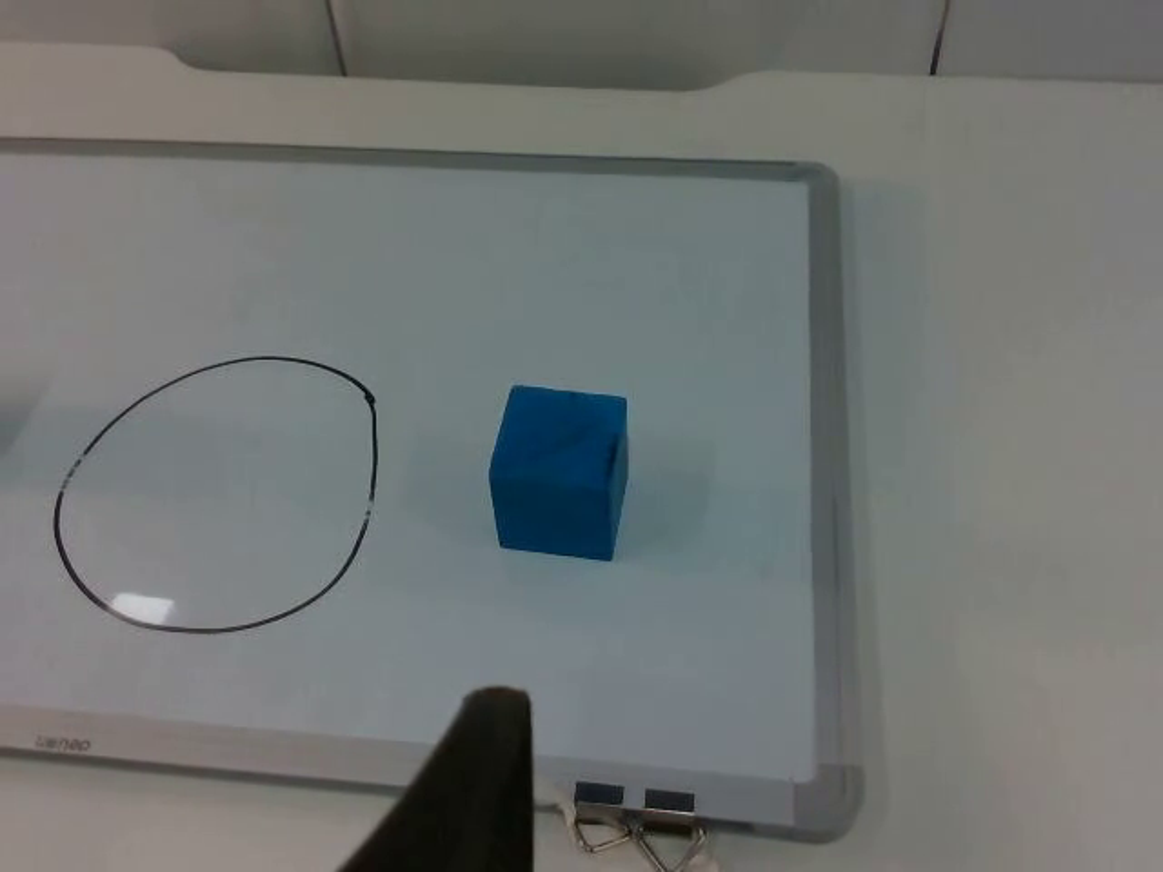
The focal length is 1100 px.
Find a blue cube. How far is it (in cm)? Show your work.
Pixel: (558, 464)
Opposite edges: (548, 553), (568, 391)
Size in pixels = √((568 − 548)² + (553 − 391)²) = 163 px
Real size ≈ 6.9 cm
Distance = focal length × real size / size in pixels = 1100 × 6.9 / 163 = 46.6 cm
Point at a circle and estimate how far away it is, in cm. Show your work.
Pixel: (211, 513)
Opposite edges: (57, 495), (375, 495)
Size in pixels = 375 − 57 = 318 px
Real size ≈ 14.5 cm
Distance = focal length × real size / size in pixels = 1100 × 14.5 / 318 = 50.2 cm
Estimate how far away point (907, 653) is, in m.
0.439
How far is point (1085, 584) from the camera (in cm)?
45.6
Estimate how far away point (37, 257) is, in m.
0.618
